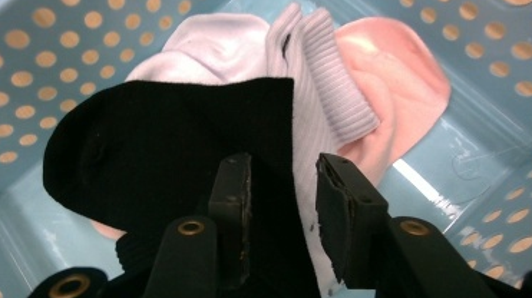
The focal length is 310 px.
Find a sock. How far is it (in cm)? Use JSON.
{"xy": [396, 73], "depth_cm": 16.7}
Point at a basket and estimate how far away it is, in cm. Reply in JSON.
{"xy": [50, 45], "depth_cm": 14.8}
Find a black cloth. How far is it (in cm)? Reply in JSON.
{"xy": [139, 143], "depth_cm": 16.9}
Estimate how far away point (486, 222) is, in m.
0.140
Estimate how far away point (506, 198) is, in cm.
14.5
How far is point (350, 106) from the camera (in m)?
0.155
